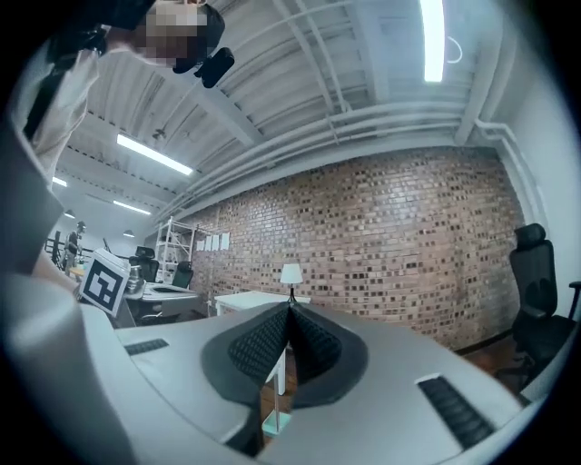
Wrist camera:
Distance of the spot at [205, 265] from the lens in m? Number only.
2.23
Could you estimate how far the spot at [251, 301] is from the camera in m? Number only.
1.12
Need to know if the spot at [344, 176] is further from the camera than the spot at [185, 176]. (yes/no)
No.
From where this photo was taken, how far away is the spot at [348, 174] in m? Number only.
1.43
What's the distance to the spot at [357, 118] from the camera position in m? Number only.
1.26
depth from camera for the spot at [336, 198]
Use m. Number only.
1.44
